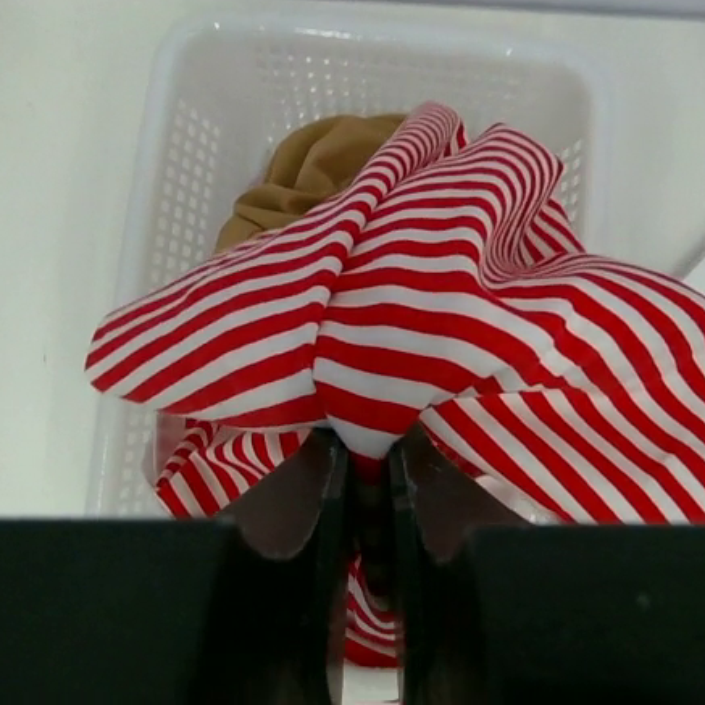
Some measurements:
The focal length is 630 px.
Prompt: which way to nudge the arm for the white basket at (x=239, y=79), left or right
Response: Left

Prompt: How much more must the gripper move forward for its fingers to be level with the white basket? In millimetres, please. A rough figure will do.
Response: Approximately 295 mm

